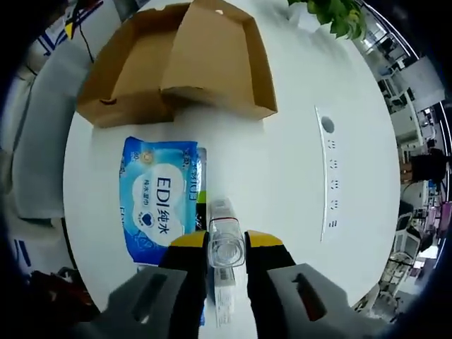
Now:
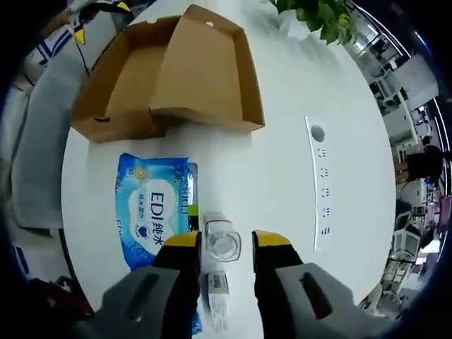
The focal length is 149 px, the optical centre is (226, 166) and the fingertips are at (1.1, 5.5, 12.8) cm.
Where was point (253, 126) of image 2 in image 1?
[265, 111]
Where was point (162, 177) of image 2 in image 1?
[169, 161]
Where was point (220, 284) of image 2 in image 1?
[226, 276]
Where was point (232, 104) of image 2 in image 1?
[243, 88]
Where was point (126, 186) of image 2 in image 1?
[130, 171]
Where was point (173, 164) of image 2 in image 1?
[181, 148]
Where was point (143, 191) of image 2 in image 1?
[149, 176]
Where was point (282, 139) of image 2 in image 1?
[293, 128]
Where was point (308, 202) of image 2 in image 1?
[316, 194]
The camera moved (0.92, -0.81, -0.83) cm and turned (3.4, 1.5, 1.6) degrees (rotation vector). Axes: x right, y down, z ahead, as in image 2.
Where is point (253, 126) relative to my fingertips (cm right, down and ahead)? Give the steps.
Match in image 1: (265, 111)
Lens distortion: small
Corrected for the turn = (265, 111) rotated by (-3.4, -1.5, -1.6) degrees = (259, 120)
Disparity in x = 259 - 253 = 6 px, too small to triangulate
Depth ~ 20.7 cm
Right of the camera ~ 3.8 cm
Down from the camera ~ -5.9 cm
Offset = (right, down, depth) - fingertips = (3.8, -5.9, 20.7) - (1.1, 5.5, 12.8) = (2.7, -11.4, 7.9) cm
Between the fingers? no
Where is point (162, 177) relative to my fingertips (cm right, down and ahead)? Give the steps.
Match in image 1: (169, 161)
Lens distortion: small
Corrected for the turn = (169, 161) rotated by (-3.4, -1.5, -1.6) degrees = (164, 172)
Disparity in y = 172 - 177 = -5 px, too small to triangulate
Depth ~ 18.3 cm
Right of the camera ~ -8.5 cm
Down from the camera ~ 1.4 cm
Offset = (right, down, depth) - fingertips = (-8.5, 1.4, 18.3) - (1.1, 5.5, 12.8) = (-9.6, -4.1, 5.5) cm
Between the fingers? no
